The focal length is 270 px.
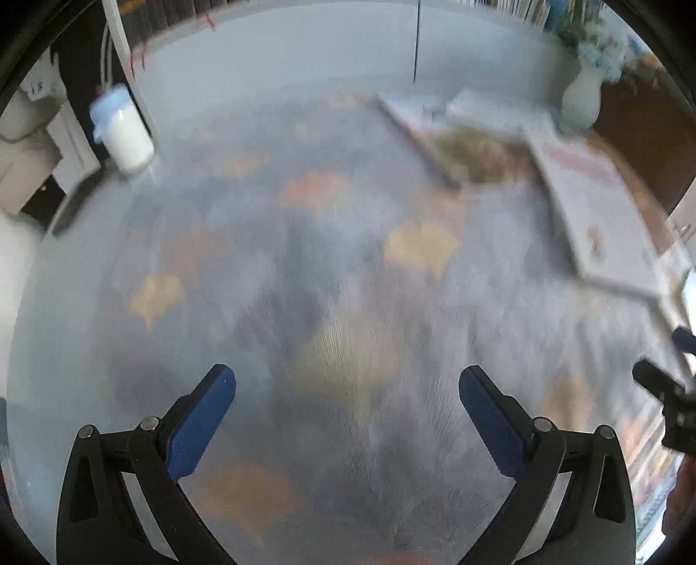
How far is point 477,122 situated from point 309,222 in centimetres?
24.4

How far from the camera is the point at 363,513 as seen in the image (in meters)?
0.096

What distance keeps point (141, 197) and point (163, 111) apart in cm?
23.8

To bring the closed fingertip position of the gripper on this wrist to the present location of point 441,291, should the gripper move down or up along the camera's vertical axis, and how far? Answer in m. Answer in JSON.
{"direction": "up", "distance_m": 0.034}

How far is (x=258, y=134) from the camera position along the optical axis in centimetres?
25.8

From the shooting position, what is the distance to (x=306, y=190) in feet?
0.638

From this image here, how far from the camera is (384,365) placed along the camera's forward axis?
13.1 cm

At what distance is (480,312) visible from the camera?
0.142 meters

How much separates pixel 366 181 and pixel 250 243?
98 mm

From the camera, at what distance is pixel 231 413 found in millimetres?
122

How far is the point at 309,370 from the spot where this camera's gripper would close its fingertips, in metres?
0.019

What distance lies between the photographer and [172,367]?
0.438 feet

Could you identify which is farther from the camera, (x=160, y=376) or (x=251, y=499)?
(x=160, y=376)

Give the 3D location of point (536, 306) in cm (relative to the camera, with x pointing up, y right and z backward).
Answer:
(-1.1, 12.3, -14.0)

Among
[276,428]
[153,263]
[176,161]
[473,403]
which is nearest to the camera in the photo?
[473,403]

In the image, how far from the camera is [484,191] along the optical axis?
0.184 metres

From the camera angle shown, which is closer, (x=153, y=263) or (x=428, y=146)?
(x=153, y=263)

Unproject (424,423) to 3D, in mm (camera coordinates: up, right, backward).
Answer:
(-66, 39, -116)

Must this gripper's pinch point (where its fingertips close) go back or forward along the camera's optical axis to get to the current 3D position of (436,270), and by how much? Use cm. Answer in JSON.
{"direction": "forward", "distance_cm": 2.5}

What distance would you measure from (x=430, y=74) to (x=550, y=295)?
43.8 centimetres

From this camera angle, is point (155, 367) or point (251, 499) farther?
point (155, 367)

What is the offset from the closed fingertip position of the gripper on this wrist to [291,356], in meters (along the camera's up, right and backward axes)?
(0.000, -0.027, -0.005)

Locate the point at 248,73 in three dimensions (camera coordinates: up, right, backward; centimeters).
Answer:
(34.4, -15.4, -30.4)

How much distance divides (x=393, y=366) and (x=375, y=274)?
0.054m

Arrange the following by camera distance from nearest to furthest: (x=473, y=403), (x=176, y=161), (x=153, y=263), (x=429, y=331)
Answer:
(x=473, y=403) → (x=429, y=331) → (x=153, y=263) → (x=176, y=161)

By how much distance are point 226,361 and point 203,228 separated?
109mm

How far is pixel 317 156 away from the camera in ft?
0.718
